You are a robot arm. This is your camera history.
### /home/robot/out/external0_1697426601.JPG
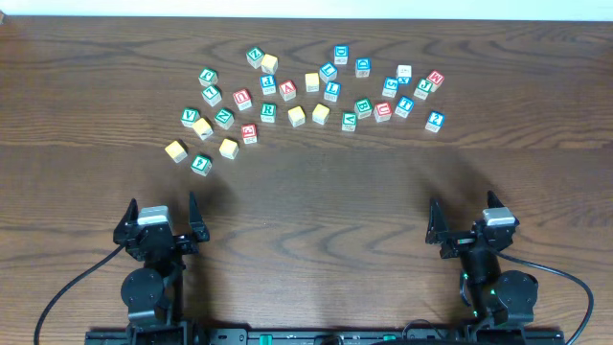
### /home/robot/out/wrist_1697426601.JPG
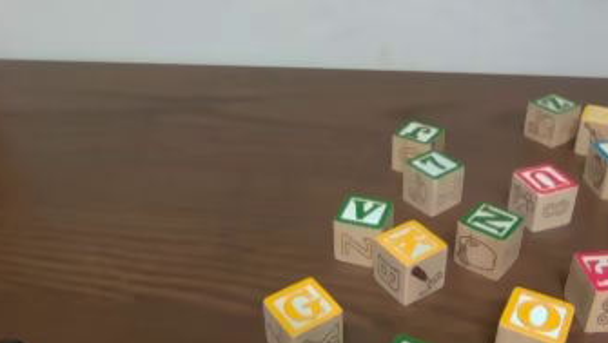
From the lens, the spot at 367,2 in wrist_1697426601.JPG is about 58.3 cm away.
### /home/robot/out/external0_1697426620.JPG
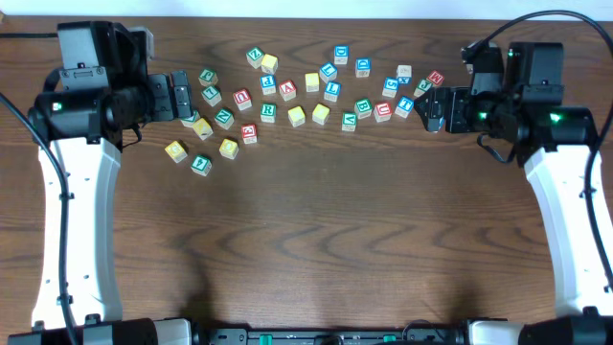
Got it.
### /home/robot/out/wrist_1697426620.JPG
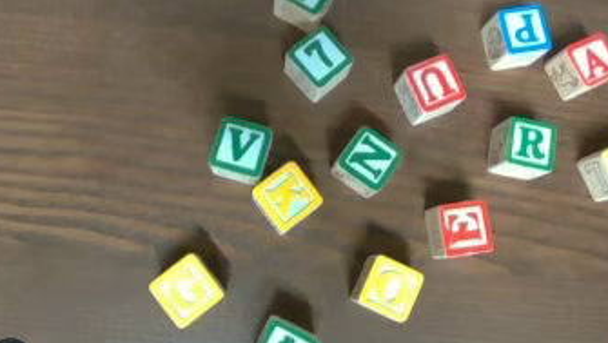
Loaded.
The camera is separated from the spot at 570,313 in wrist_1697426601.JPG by 27.9 cm.
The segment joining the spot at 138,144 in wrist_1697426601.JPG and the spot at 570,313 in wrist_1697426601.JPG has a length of 36.2 cm.
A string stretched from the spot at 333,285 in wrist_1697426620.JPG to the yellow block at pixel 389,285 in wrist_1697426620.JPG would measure 4.1 cm.
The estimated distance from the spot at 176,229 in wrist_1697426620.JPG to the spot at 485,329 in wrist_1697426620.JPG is 19.8 cm.
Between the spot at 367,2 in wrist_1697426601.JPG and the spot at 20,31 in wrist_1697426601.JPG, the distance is 39.9 cm.
